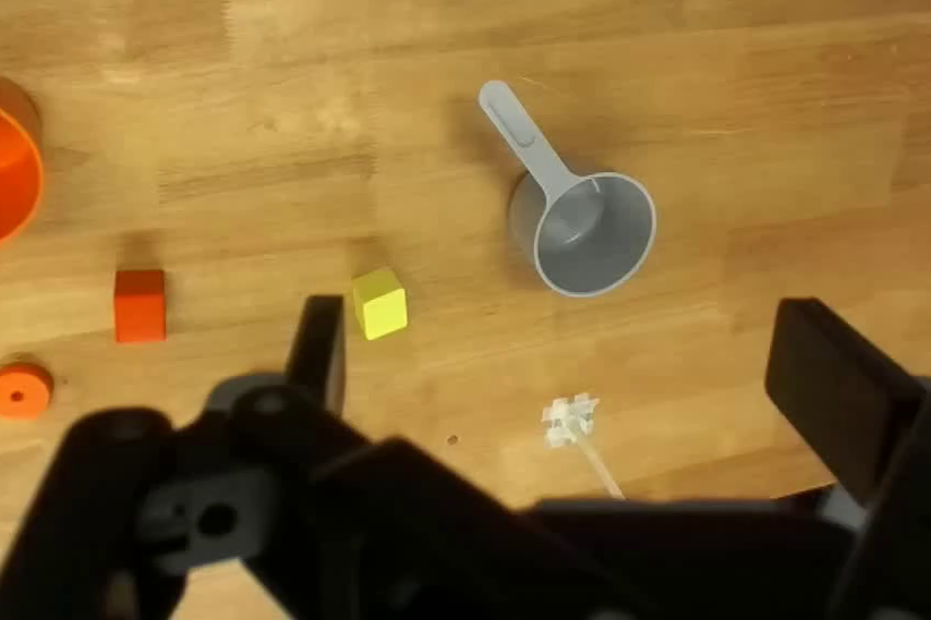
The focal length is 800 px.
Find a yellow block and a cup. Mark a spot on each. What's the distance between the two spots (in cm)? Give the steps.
Yellow block: at (383, 307), depth ≈ 50.8 cm
Cup: at (614, 242), depth ≈ 53.4 cm
Offset across the image ≈ 15.9 cm
Depth offset = 53.4 - 50.8 = 2.6 cm
Distance = √(offset across the image² + depth offset²) = √(15.9² + 2.6²) = 16.1 cm
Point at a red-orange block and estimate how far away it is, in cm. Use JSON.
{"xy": [140, 307], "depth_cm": 46.3}
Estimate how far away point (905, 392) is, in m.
0.12
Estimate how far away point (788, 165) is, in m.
0.60
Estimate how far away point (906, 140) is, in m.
0.63
